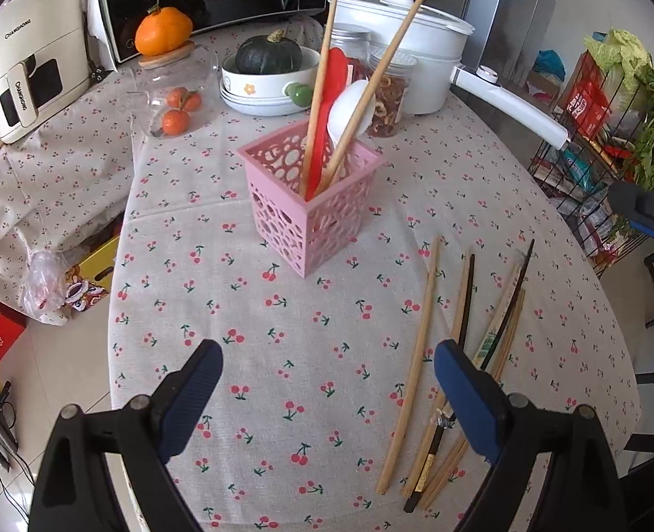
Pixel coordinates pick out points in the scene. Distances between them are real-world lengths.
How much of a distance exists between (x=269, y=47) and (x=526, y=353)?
0.48m

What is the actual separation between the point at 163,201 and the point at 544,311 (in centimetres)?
43.9

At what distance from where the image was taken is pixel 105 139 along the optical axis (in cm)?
35.7

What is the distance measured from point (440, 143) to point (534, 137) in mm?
1323

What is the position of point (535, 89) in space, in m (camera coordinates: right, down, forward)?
(1.775, -1.498, 1.514)

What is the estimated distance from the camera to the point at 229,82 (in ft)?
1.01

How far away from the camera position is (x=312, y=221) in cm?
17.4

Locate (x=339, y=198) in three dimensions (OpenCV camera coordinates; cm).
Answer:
(0.8, -4.4, 18.0)

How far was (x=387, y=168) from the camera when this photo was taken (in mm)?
320

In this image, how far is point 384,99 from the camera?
301 mm

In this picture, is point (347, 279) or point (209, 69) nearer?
point (347, 279)

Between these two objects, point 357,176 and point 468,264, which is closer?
point 357,176

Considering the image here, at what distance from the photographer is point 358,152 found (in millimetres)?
190

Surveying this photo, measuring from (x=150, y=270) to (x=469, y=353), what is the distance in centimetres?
30.1

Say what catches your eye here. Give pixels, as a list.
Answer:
- air fryer (25,57)
- pink basket (310,199)

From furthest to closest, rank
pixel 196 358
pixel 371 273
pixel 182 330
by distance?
pixel 371 273 > pixel 182 330 > pixel 196 358

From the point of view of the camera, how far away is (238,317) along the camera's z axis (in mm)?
219

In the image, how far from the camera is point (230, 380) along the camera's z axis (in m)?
0.19
